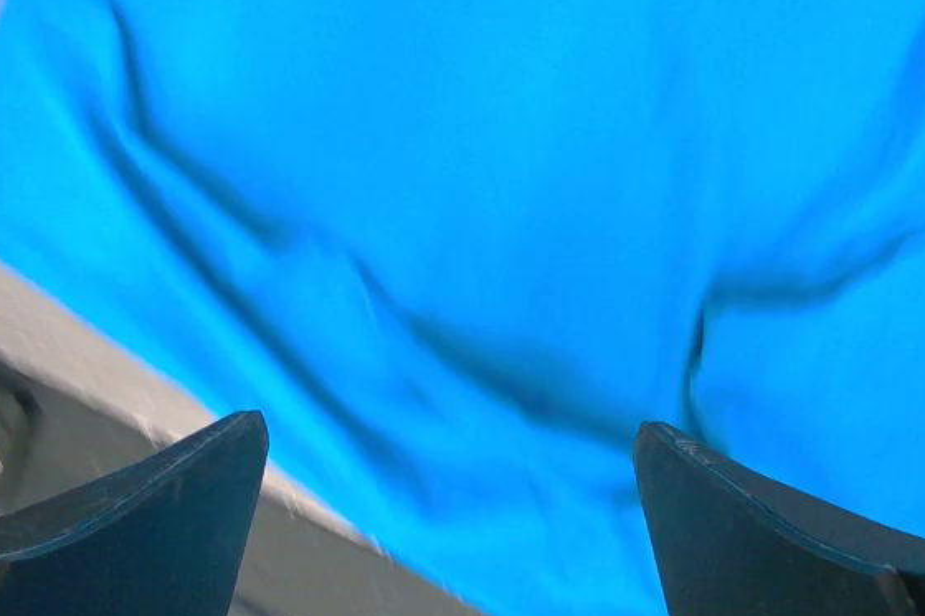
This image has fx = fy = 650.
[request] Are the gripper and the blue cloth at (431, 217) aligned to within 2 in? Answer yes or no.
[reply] Yes.
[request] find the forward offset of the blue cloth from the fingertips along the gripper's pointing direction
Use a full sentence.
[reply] The fingertips would draw even with the blue cloth after a forward move of 5.1 in.
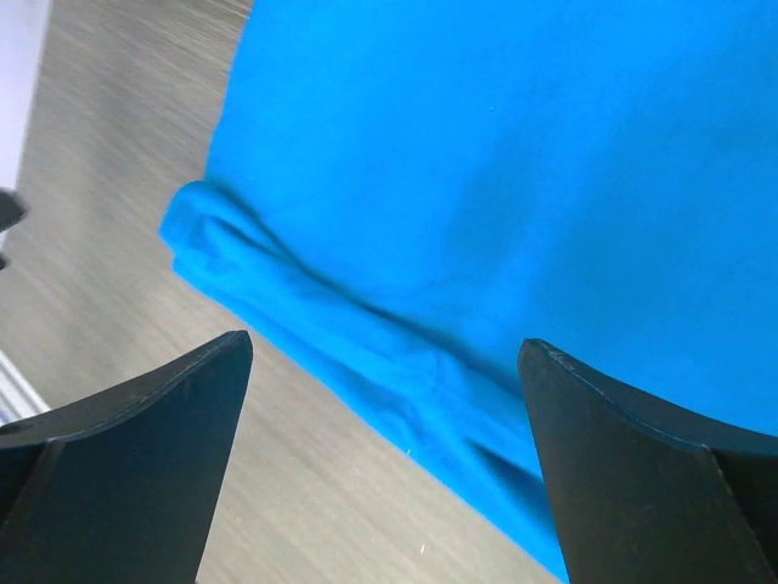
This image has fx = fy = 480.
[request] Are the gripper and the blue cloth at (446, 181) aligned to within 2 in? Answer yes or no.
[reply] Yes.
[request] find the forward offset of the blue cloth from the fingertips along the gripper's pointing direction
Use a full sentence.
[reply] The fingertips would draw even with the blue cloth after a forward move of 4.5 in.
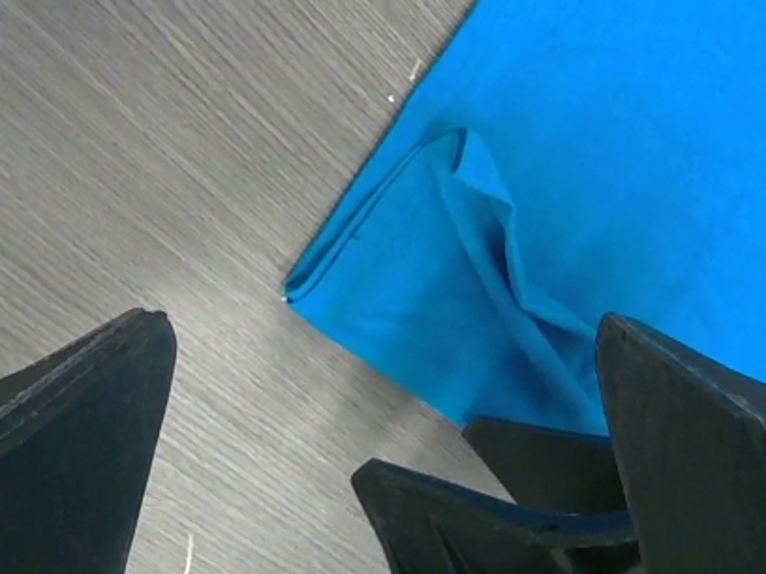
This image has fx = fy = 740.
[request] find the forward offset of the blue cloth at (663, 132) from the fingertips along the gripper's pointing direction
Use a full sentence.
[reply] The fingertips would draw even with the blue cloth after a forward move of 8.2 in.
